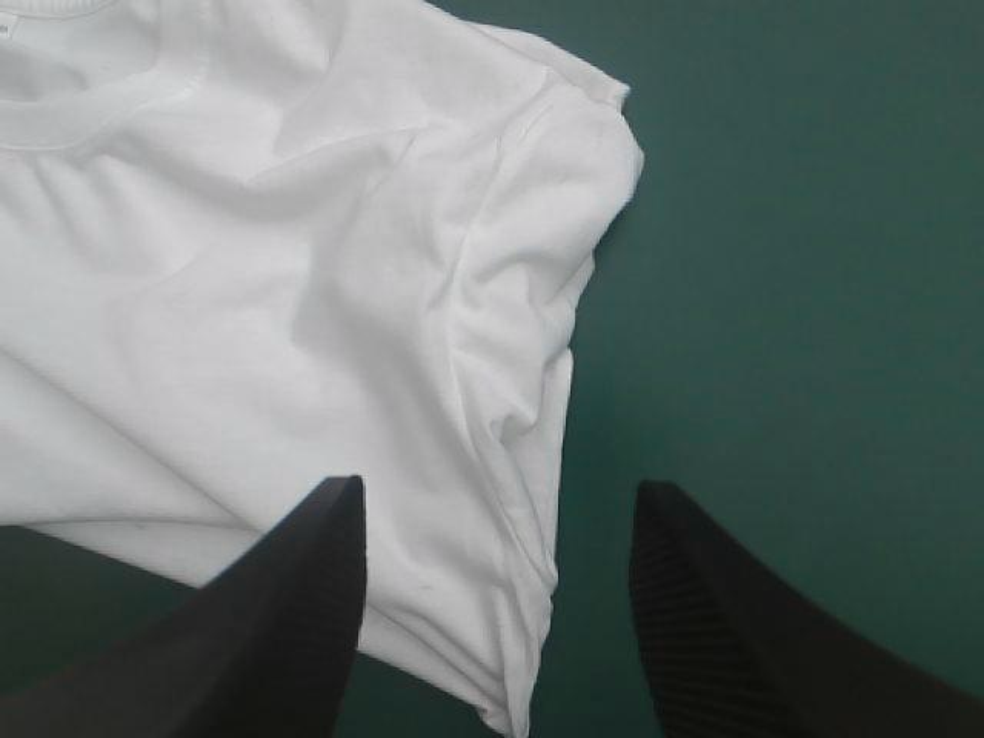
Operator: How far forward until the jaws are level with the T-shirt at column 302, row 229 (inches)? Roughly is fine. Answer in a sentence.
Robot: Moving straight along its axis, the tool tip reaches the level of the T-shirt at column 302, row 229 after 8 in.
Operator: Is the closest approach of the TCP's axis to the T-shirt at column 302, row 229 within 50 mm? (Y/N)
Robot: N.
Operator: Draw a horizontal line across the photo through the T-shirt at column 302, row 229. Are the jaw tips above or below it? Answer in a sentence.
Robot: The jaw tips appear below the T-shirt at column 302, row 229 in the photo.
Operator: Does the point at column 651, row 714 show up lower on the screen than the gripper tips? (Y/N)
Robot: Y.
